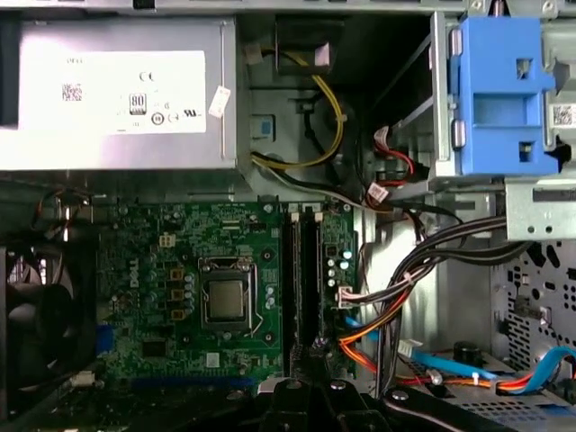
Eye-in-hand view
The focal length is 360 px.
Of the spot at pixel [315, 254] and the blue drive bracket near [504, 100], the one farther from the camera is the spot at pixel [315, 254].
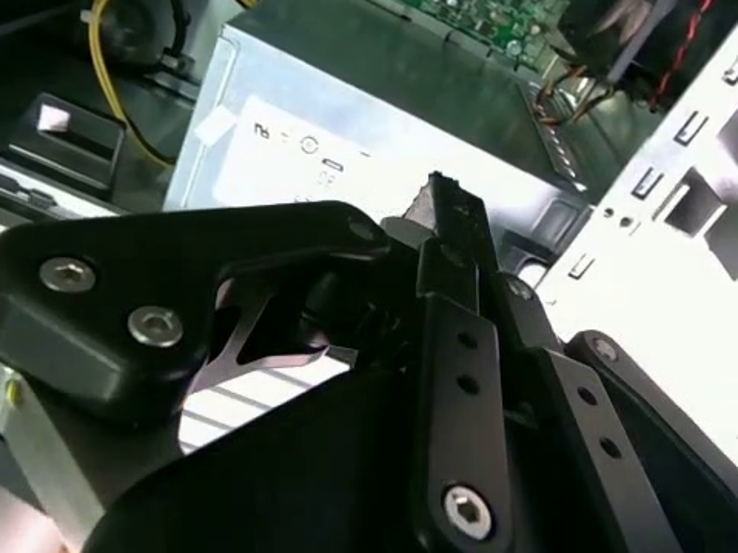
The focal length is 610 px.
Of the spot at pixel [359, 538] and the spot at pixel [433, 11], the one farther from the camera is the spot at pixel [433, 11].
